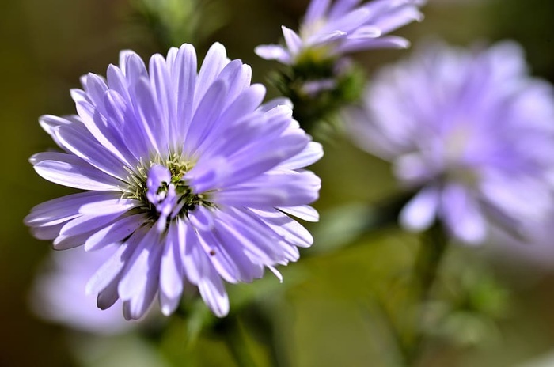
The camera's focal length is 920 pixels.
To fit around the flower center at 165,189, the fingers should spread 1 centimetre.
